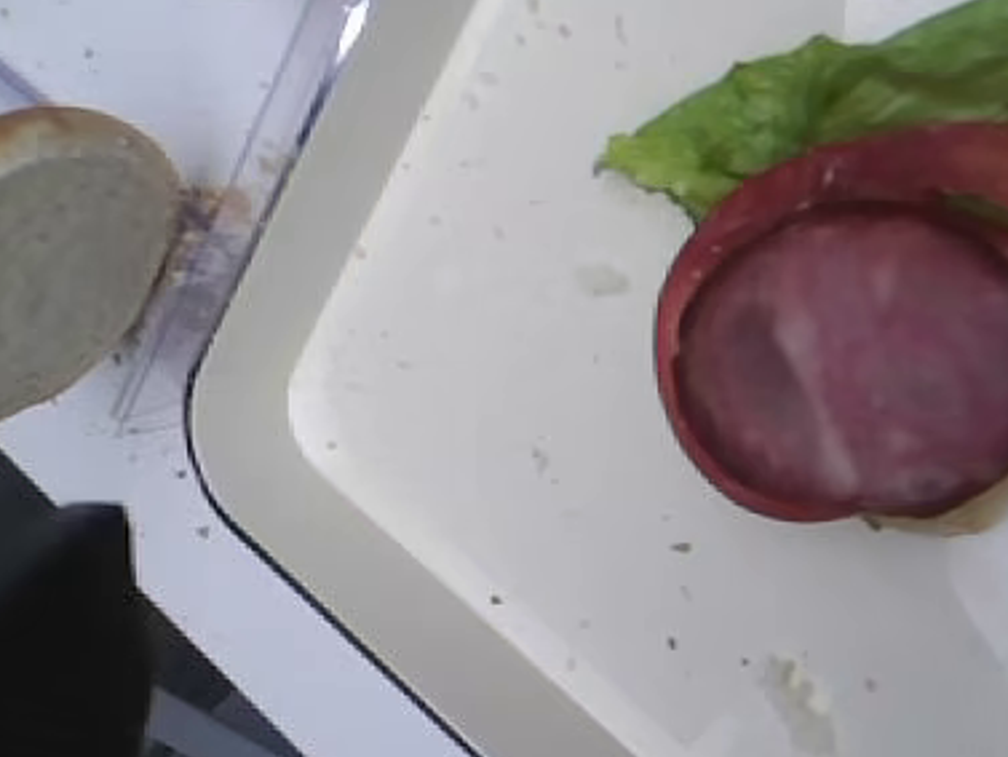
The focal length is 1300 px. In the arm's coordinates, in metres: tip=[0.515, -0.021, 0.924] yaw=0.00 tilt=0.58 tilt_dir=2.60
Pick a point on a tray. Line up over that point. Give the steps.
Tray: at (782, 726)
Going straight down, the gripper lands at: (923, 397)
Gap right in the image ≈ -0.037 m
Gap up in the image ≈ -0.080 m
Image right, in the arm's axes = (cos(yaw), sin(yaw)) = (cos(0.00), sin(0.00)) = (1.000, 0.000)
Image up, in the arm's axes = (-sin(yaw), cos(yaw)) = (0.000, 1.000)
Move = gap right * image right + gap up * image up = -0.037 * (1.000, 0.000) + (-0.080) * (0.000, 1.000) = (-0.037, -0.080) m
New position = tip + move = (0.515, -0.021) + (-0.037, -0.080) = (0.478, -0.101) m
Length of the move = sqrt((-0.037)^2 + (-0.080)^2) = 0.088 m
Lined up already (within 0.02 m)? 0.088 >= 0.02, so no
